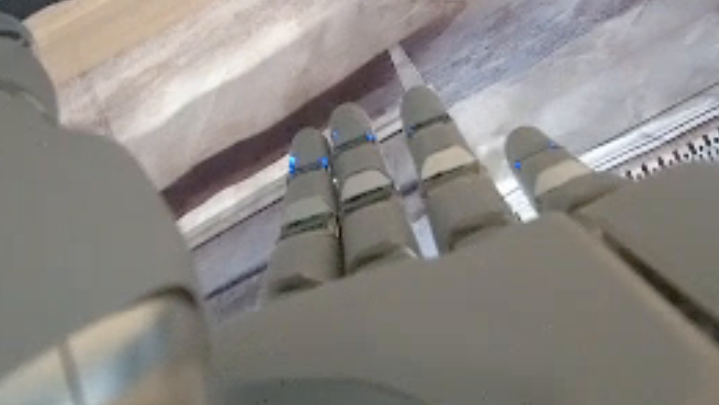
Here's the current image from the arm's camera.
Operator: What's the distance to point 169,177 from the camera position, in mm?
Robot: roughly 628 mm
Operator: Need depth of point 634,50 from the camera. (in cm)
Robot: roughly 56.8 cm
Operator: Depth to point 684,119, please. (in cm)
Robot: roughly 56.9 cm
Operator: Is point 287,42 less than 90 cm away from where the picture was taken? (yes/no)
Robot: yes
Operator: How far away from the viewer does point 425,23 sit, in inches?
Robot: roughly 23.0 in
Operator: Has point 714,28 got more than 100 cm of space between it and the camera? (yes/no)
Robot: no
